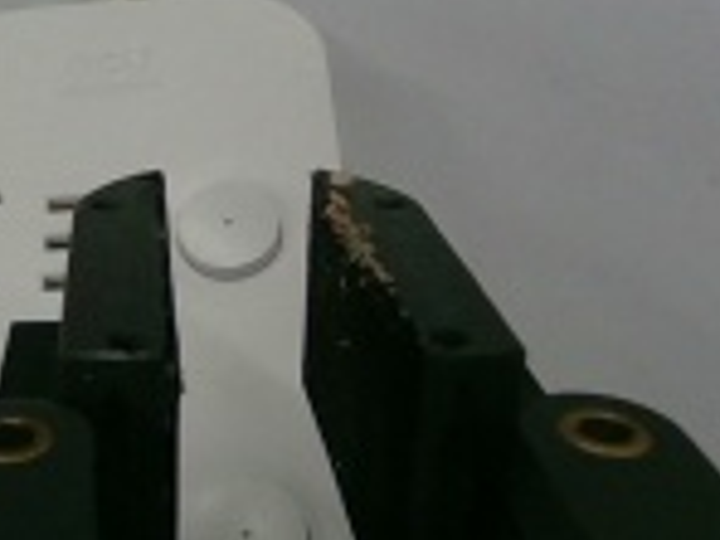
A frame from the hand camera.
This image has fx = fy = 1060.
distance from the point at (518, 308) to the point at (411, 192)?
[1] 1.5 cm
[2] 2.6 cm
[2]
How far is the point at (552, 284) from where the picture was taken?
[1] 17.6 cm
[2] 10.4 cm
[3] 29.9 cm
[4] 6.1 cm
[1]
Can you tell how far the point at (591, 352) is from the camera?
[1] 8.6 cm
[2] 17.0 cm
[2]
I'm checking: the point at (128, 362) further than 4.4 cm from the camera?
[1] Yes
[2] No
[1]
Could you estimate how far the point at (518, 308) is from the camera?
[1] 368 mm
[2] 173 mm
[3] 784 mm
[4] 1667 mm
[2]
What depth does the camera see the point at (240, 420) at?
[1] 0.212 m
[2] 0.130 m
[2]
